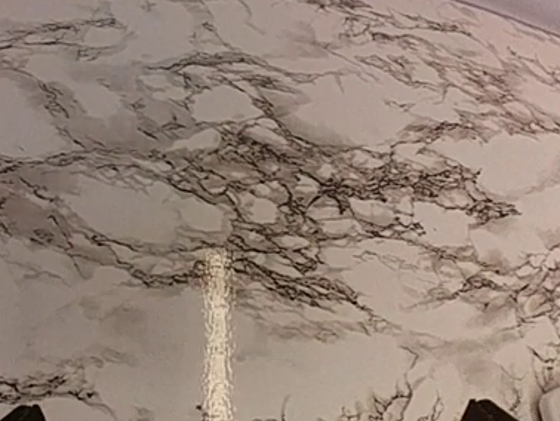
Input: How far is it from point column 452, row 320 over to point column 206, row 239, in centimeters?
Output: Around 19.6 cm.
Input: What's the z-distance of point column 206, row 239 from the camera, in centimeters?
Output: Around 33.8 cm.
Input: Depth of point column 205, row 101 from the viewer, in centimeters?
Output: Around 39.3 cm.
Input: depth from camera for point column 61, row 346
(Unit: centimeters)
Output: Around 27.6 cm.
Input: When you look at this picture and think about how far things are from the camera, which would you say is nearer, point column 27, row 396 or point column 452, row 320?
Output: Point column 27, row 396.
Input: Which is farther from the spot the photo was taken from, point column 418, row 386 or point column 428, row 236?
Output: Point column 428, row 236.
